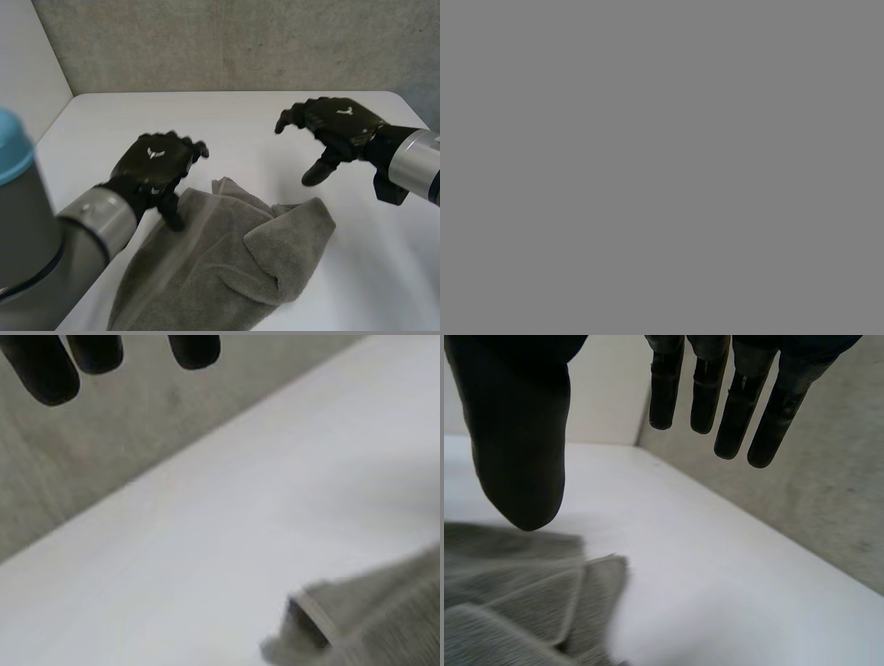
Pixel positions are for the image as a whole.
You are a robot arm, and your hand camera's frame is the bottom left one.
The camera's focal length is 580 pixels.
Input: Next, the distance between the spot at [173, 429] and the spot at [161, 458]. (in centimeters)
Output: Approx. 4.6 centimeters
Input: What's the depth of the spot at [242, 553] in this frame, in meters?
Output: Approx. 0.493 meters
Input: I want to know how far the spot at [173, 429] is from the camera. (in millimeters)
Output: Approx. 822 millimeters
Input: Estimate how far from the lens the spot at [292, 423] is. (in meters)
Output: Approx. 0.736 meters
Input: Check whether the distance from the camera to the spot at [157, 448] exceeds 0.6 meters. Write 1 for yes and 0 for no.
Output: 1
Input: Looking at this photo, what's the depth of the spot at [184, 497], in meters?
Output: Approx. 0.664 meters
